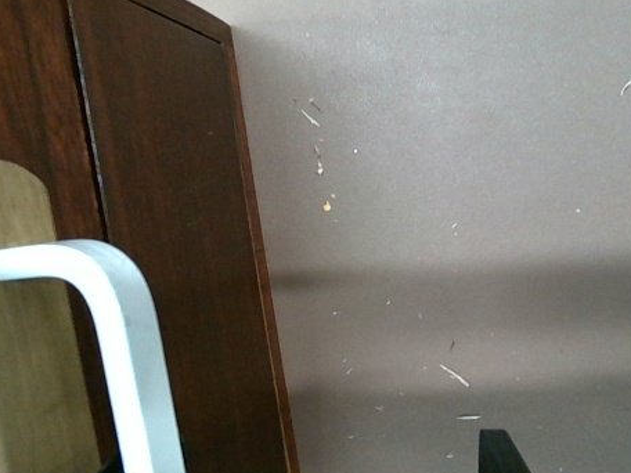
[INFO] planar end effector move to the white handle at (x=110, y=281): 43 millimetres left / 58 millimetres up
